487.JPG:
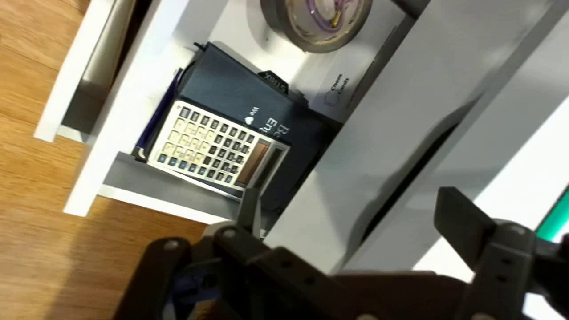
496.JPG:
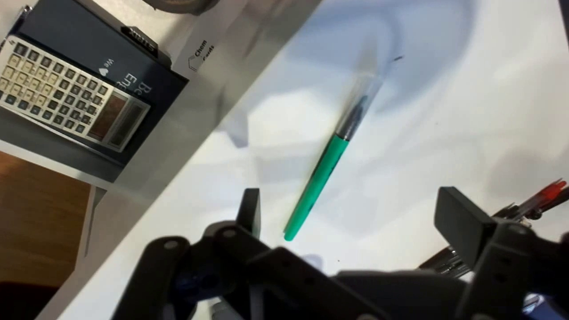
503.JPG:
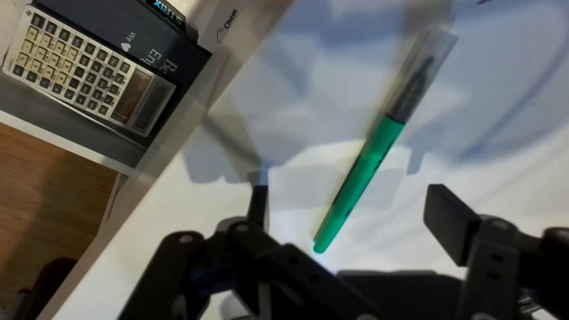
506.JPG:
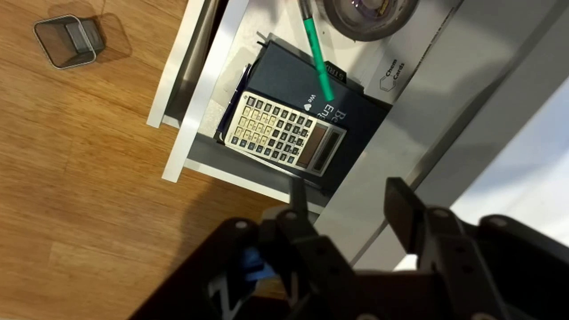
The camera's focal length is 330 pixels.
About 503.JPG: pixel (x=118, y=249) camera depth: 0.172 m.
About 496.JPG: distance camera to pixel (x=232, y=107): 0.184 m.
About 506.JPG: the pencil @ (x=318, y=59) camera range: 0.344 m.
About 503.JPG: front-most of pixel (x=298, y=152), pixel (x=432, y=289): Pixel (x=432, y=289).
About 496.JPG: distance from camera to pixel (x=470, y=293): 0.076 m.
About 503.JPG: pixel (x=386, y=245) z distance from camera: 0.220 m.
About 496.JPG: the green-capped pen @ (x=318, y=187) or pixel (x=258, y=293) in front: Pixel (x=258, y=293).
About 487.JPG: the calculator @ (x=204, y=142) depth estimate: 0.330 m.
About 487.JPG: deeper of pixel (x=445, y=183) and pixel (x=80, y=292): Pixel (x=80, y=292).
